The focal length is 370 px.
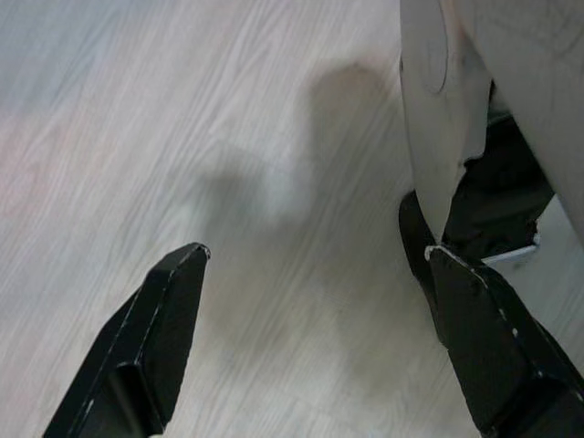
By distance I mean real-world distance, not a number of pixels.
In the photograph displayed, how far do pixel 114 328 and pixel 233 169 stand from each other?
1.317ft

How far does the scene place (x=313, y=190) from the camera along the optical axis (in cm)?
45.8

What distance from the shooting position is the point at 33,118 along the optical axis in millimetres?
497

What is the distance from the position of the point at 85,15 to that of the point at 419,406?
0.673 meters

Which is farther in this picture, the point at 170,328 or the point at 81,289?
the point at 81,289

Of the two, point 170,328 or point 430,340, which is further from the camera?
point 430,340

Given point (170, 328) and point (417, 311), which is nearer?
point (170, 328)

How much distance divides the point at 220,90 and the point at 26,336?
0.404 meters

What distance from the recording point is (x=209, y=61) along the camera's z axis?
0.476 meters

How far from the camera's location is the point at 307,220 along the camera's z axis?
457 mm

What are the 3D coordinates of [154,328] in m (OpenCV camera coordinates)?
(-0.028, 0.022, 0.071)

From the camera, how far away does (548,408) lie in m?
0.065

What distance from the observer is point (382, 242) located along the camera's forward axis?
0.450 meters

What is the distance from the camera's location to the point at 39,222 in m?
0.480

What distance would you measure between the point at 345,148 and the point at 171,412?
0.409 meters

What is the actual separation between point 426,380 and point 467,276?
41.7cm

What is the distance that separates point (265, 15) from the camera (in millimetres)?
475

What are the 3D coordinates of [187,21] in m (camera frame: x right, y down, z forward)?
(-0.144, -0.259, 0.485)

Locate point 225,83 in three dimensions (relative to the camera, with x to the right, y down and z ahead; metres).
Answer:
(-0.090, -0.171, 0.471)

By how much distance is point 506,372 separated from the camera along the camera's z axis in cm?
7.2

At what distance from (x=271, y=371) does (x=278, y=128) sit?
303mm
